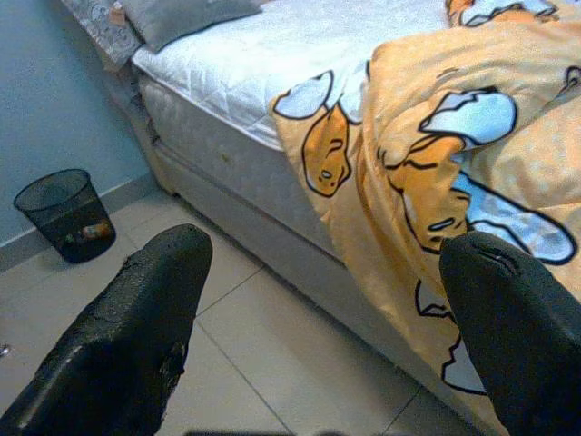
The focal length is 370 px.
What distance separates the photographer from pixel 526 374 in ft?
0.22

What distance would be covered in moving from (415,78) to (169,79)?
0.72 m

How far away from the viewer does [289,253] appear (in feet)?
3.08

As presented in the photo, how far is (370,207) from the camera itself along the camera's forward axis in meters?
0.53

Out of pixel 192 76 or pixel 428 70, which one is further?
pixel 192 76

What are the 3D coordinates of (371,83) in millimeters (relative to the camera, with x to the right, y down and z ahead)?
(112, -204, 547)

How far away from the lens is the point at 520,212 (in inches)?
15.97

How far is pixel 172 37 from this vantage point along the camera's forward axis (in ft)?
3.48

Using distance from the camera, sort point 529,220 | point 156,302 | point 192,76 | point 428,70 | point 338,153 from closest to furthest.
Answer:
point 156,302
point 529,220
point 428,70
point 338,153
point 192,76

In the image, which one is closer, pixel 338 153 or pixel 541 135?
pixel 541 135

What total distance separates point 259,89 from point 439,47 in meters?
0.36

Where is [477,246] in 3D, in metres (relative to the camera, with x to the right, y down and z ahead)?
(0.042, 0.006, 0.086)

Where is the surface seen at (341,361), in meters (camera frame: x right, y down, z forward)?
(0.106, 0.335, 0.871)

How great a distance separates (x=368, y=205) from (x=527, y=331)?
47.5cm

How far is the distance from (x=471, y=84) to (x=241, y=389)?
2.587 feet

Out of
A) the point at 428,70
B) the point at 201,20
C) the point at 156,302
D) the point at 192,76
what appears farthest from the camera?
the point at 201,20

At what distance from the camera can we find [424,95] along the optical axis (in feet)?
1.53

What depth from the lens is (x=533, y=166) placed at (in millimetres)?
400

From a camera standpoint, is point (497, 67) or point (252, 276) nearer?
point (497, 67)

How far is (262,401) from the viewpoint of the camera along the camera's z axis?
2.760 ft

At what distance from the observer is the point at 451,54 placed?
1.635 ft

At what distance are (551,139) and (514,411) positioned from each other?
1.430 feet

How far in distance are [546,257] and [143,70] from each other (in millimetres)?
1102
